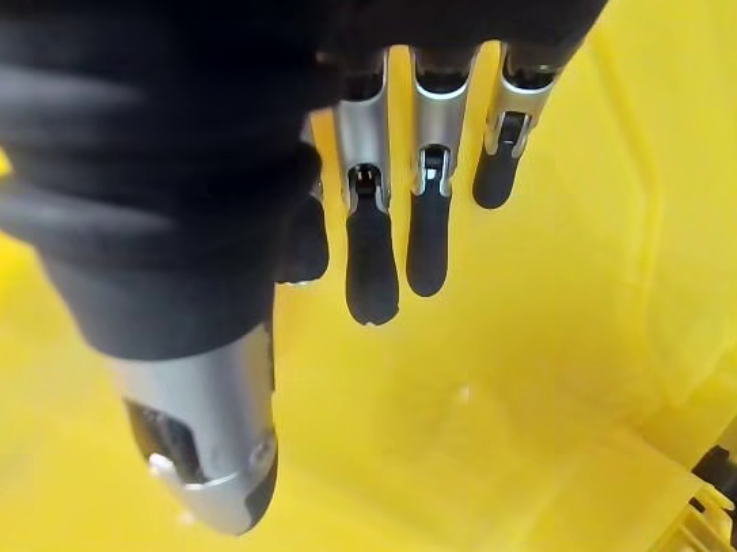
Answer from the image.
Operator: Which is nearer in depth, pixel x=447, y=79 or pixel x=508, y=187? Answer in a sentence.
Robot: Looking at pixel x=447, y=79 and pixel x=508, y=187, the camera sits closer to pixel x=447, y=79.
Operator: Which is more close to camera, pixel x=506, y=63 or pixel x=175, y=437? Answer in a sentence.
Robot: Between pixel x=506, y=63 and pixel x=175, y=437, the one more in the foreground is pixel x=175, y=437.
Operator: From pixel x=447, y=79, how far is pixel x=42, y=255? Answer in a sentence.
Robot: Pixel x=447, y=79 and pixel x=42, y=255 sit about 9.9 cm from each other.
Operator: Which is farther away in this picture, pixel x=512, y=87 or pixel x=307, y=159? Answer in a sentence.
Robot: Of pixel x=512, y=87 and pixel x=307, y=159, the more remote from the camera is pixel x=512, y=87.
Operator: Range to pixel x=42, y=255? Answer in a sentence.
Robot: The picture puts pixel x=42, y=255 at a depth of 4.9 cm.
